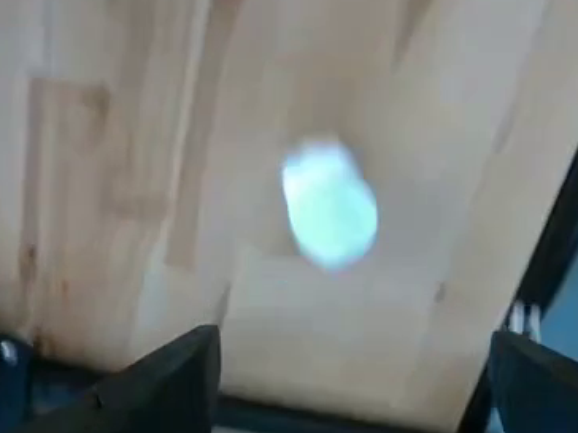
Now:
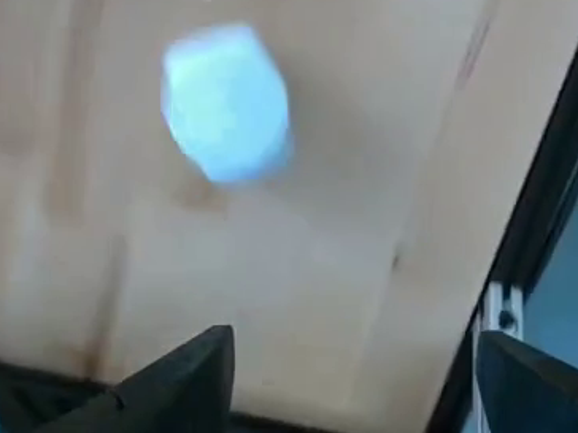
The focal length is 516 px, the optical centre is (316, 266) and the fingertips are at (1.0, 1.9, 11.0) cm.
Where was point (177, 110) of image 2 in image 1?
[297, 214]
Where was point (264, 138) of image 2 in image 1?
[360, 235]
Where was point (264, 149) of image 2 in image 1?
[360, 241]
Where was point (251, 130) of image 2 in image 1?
[351, 228]
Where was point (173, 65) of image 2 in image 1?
[287, 175]
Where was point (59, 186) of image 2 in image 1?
[180, 243]
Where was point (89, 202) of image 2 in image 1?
[203, 254]
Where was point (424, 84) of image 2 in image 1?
[465, 156]
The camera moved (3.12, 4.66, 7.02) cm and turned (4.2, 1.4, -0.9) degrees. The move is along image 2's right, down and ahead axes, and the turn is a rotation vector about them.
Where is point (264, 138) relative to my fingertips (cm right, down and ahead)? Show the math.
Same point in image 1: (360, 235)
Lens distortion: small
Without the rotation = (360, 235) rotated by (-4.2, -1.4, 0.9) degrees = (347, 273)
Disparity in y = 273 - 138 = 135 px
Pixels from centre = 273 - 266 = 7 px
Depth = (focal length · move down - pixels from centre · move ahead) / disparity = (516 · 4.66 - 7 · 7.02) / 135 = (2404.56 - 49.14) / 135 = 2355.42 / 135 = 17.4 cm
Right of the camera = (x - centre x) · depth / focal length = (264 - 316) · 17.4 / 516 = -1.8 cm
Down from the camera = (y - centre y) · depth / focal length = (138 - 266) · 17.4 / 516 = -4.3 cm
Offset = (right, down, depth) - fingertips = (-1.8, -4.3, 17.4) - (1.0, 1.9, 11.0) = (-2.8, -6.2, 6.4) cm
If I closed now, would that point be between the fingertips? no
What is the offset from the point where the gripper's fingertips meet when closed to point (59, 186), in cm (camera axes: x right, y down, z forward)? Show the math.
Same point in image 1: (180, 243)
Lens distortion: small
Without the rotation = (180, 243) rotated by (-4.2, -1.4, 0.9) degrees = (167, 279)
Disparity in x = 167 - 59 = 108 px
Pixels from centre = 167 - 316 = -149 px
Depth = (focal length · move right - pixels from centre · move ahead) / disparity = (516 · 3.12 - (-149) · 7.02) / 108 = (1609.92 - (-1045.98)) / 108 = 2655.9 / 108 = 24.6 cm
Right of the camera = (x - centre x) · depth / focal length = (59 - 316) · 24.6 / 516 = -12.3 cm
Down from the camera = (y - centre y) · depth / focal length = (186 - 266) · 24.6 / 516 = -3.8 cm
Offset = (right, down, depth) - fingertips = (-12.3, -3.8, 24.6) - (1.0, 1.9, 11.0) = (-13.3, -5.7, 13.6) cm
If I closed now, would that point be between the fingertips? no
